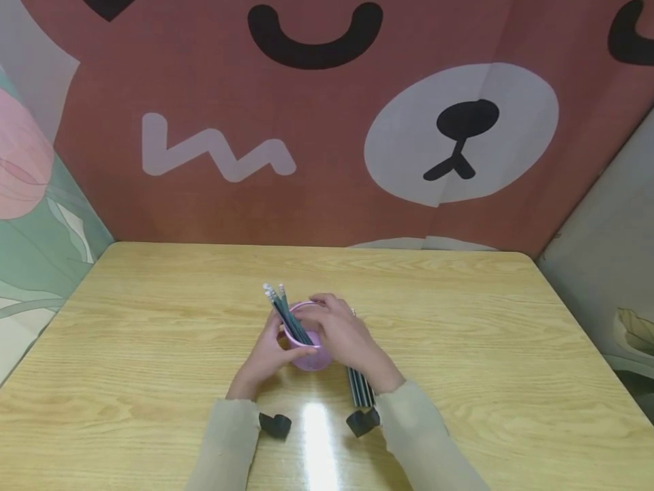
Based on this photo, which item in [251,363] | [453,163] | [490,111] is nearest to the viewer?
[251,363]

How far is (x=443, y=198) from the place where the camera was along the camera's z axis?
67.4 centimetres

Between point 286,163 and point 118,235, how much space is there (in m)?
0.46

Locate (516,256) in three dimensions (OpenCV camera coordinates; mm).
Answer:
(437, 29, 785)

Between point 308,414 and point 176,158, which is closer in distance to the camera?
point 308,414

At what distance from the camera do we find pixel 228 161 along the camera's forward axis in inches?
23.25

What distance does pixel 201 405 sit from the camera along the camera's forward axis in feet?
1.57

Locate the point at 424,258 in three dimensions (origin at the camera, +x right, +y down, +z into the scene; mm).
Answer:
(225, 34, 766)

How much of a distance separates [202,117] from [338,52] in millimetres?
252

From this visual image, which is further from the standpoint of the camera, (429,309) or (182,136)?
(429,309)

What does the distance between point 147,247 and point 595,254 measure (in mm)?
937

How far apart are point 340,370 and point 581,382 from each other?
0.39 metres

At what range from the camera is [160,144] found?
0.57 m

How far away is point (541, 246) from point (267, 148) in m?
0.65

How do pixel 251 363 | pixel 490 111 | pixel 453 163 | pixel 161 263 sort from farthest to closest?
pixel 161 263 → pixel 453 163 → pixel 490 111 → pixel 251 363

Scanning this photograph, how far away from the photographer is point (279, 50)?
0.46m

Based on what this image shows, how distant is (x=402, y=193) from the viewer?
2.157ft

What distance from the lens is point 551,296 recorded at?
69.6 cm

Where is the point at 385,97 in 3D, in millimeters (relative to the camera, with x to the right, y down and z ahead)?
(95, -267, 535)

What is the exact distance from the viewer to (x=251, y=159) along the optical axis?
591 millimetres

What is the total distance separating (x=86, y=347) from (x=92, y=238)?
28.1 cm

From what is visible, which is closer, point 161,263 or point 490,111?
point 490,111

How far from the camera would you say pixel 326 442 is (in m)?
0.46
